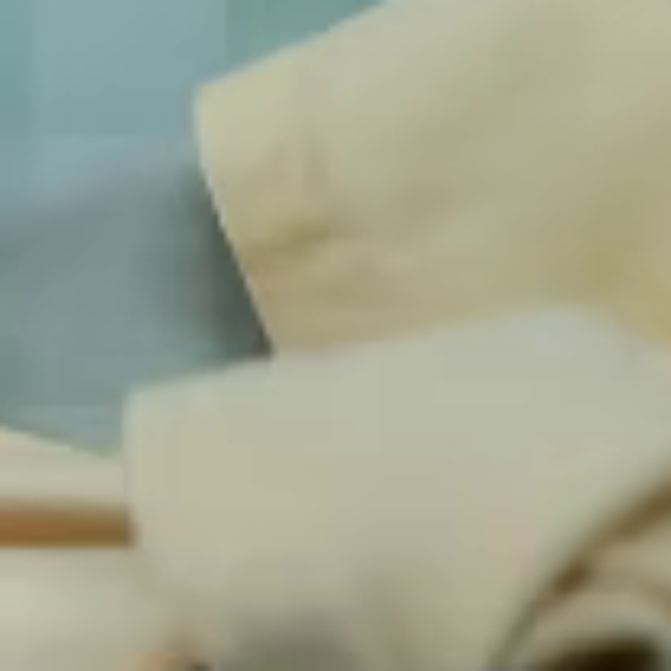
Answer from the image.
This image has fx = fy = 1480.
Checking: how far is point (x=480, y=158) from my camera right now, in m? The camera is 0.247 m from point (x=480, y=158).
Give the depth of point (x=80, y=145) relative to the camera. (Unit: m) The depth is 0.290 m.
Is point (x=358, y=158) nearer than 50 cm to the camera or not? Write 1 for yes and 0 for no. 1
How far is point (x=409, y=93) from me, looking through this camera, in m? It's 0.249 m away.
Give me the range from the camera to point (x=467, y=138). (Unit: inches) Depth: 9.7 in.
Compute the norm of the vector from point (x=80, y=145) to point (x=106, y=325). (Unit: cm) About 3.5 cm apart.
